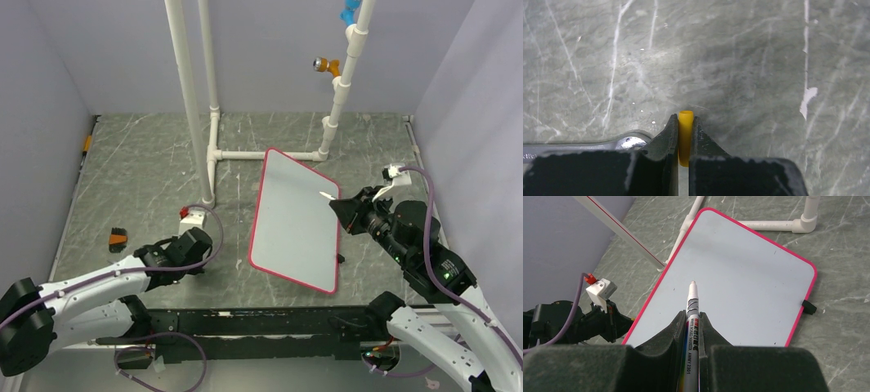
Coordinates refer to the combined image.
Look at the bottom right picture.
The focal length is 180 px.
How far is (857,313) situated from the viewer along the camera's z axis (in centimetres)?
33.9

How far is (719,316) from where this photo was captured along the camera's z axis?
33.7 cm

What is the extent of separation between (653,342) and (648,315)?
0.842ft

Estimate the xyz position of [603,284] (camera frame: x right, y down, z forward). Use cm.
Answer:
(-21.6, -2.0, 39.4)

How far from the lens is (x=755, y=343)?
0.336m

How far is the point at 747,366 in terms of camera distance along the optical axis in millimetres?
32

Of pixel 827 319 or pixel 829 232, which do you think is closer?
pixel 827 319

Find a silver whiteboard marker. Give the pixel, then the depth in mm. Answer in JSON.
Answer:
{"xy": [691, 318], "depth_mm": 119}

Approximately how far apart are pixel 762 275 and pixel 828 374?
0.716 ft

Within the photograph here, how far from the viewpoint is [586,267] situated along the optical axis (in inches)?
30.53

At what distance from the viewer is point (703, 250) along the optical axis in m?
0.351

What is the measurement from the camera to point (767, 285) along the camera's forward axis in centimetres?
35.4

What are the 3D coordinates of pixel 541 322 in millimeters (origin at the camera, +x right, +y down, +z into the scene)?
(-274, 51, 303)

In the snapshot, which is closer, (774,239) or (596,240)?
(774,239)

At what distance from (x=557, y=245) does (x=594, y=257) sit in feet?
0.474

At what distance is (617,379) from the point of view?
1.21 inches

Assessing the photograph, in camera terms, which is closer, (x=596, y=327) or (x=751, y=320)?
(x=751, y=320)

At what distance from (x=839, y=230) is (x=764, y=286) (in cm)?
24.9
